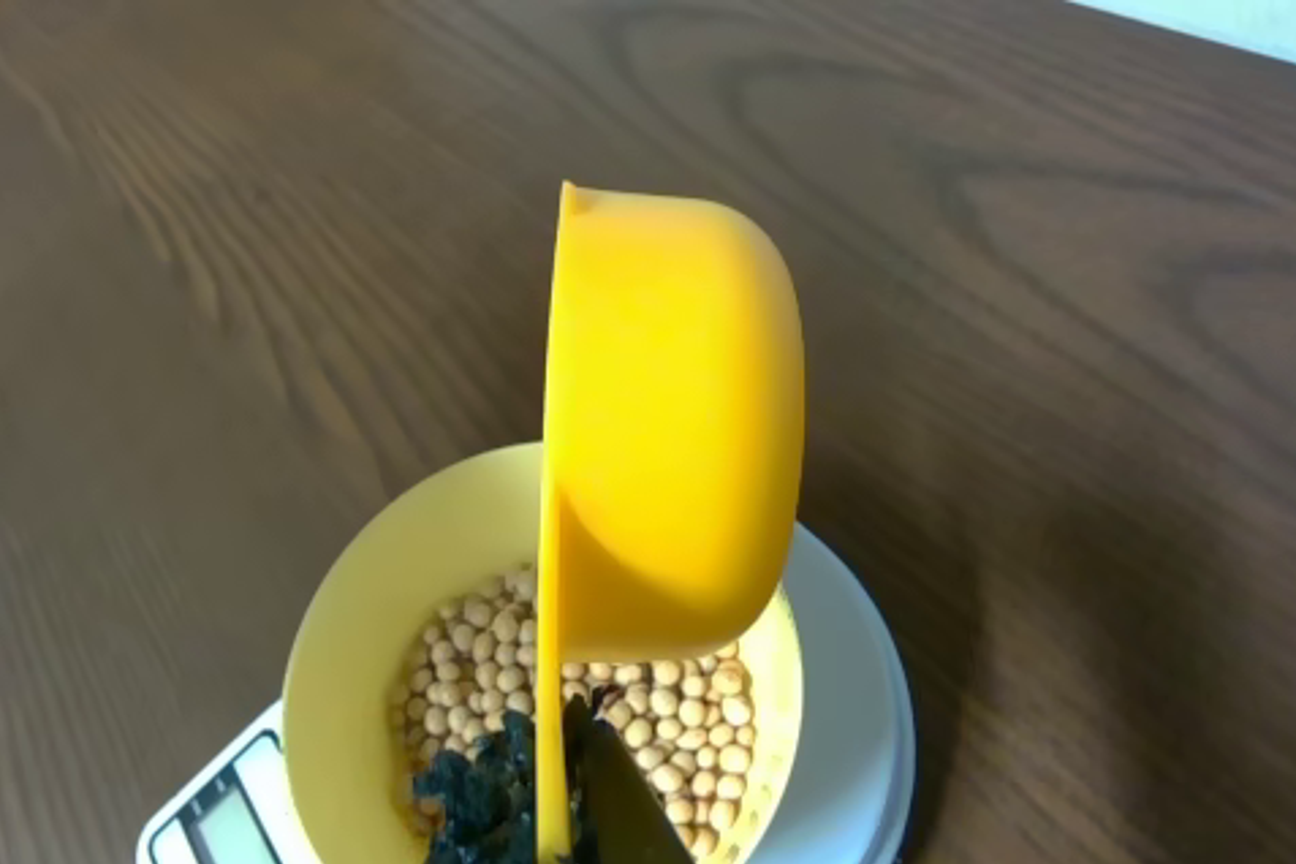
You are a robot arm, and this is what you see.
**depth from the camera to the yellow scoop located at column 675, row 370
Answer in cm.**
Maybe 10.1 centimetres.

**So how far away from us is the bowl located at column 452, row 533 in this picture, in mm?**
It's 238 millimetres away.

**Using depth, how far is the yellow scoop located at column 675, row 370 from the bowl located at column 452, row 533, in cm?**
I'd say 14.4 centimetres.

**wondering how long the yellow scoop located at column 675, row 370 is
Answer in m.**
around 0.059 metres

